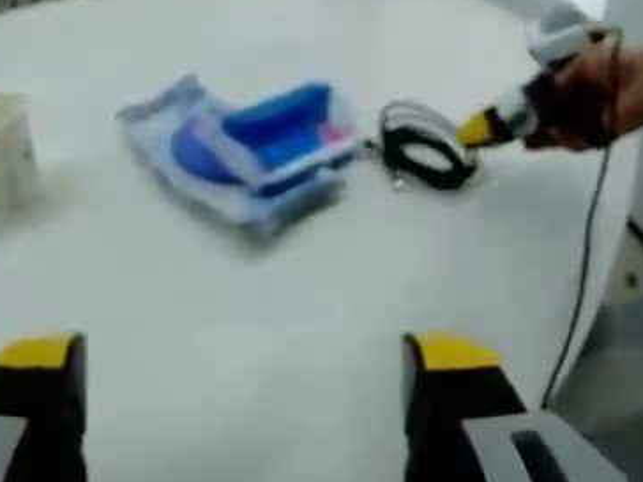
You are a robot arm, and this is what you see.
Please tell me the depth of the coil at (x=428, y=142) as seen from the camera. 0.402 meters.
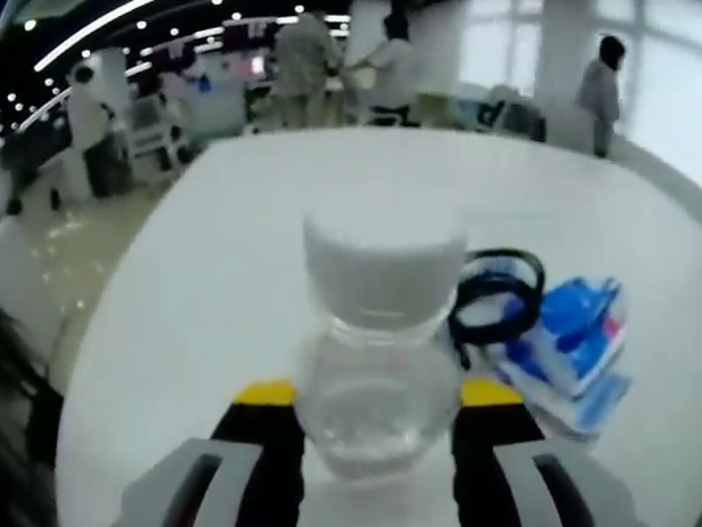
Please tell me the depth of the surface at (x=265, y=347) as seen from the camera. 0.227 meters.
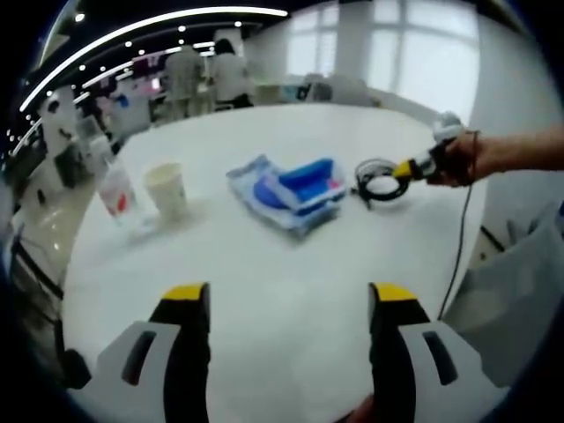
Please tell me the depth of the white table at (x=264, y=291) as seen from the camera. 0.204 meters.
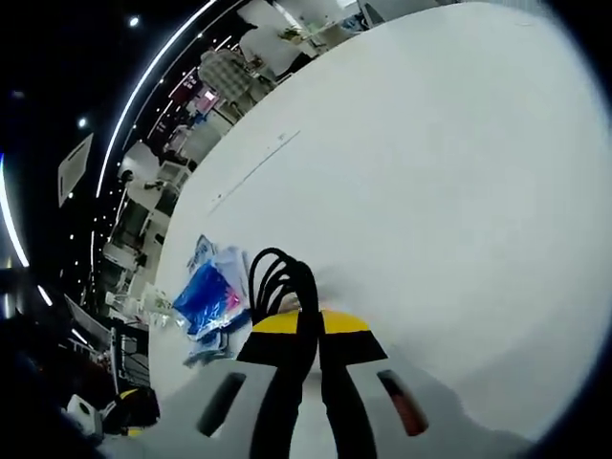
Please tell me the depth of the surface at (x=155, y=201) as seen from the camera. 2.746 meters.
